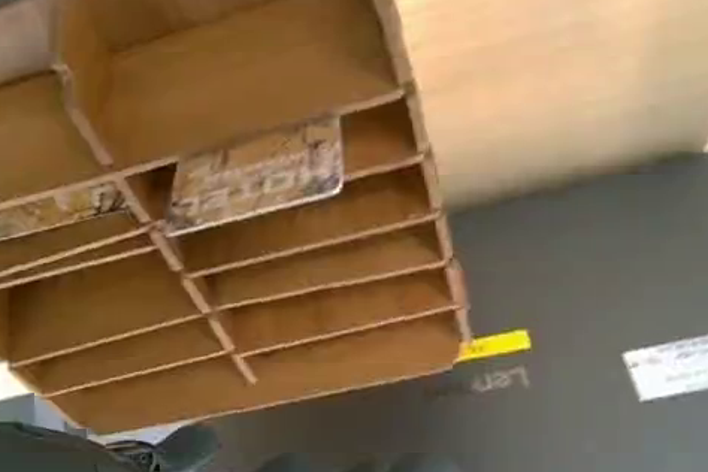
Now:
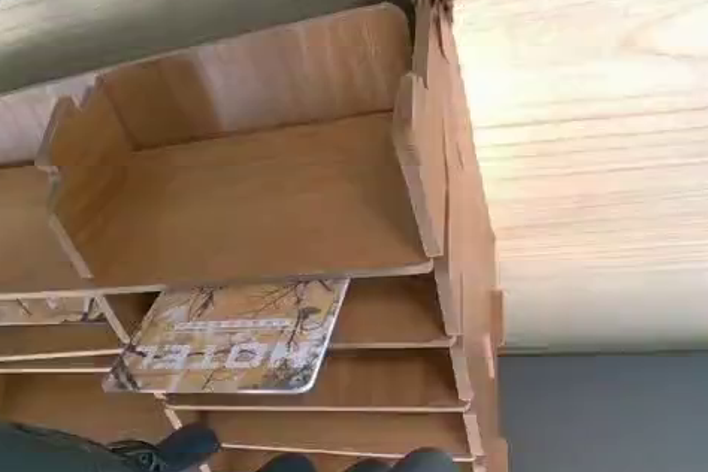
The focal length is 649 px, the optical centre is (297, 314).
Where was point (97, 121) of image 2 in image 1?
[84, 25]
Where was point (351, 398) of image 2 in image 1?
[342, 230]
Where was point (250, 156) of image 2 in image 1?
[225, 37]
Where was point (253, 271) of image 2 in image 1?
[258, 125]
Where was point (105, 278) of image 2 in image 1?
[123, 161]
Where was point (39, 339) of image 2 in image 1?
[56, 241]
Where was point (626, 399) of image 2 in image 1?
[535, 231]
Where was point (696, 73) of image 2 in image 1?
out of view
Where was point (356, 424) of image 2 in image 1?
[345, 259]
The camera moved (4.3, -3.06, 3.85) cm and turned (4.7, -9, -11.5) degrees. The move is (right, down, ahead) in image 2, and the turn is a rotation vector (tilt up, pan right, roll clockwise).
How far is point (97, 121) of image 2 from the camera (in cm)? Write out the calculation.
In image 1: (84, 25)
Lens distortion: small
With the camera's turn undone = (84, 25) rotated by (-4.7, 9, 11.5) degrees = (249, 70)
Shift in x = 249 - 97 = 152 px
Pixels from centre = 249 - 297 = -48 px
Depth = (focal length · move right - pixels from centre · move ahead) / shift = (649 · 4.3 - (-48) · 3.85) / 152 = (2790.7 - (-184.8)) / 152 = 2975.5 / 152 = 19.6 cm
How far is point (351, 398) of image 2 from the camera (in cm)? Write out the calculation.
In image 1: (342, 230)
Lens distortion: small
With the camera's turn undone = (342, 230) rotated by (-4.7, 9, 11.5) degrees = (456, 303)
Shift in x = 456 - 351 = 105 px
Pixels from centre = 456 - 297 = 159 px
Depth = (focal length · move right - pixels from centre · move ahead) / shift = (649 · 4.3 - 159 · 3.85) / 105 = (2790.7 - 612.15) / 105 = 2178.55 / 105 = 20.7 cm
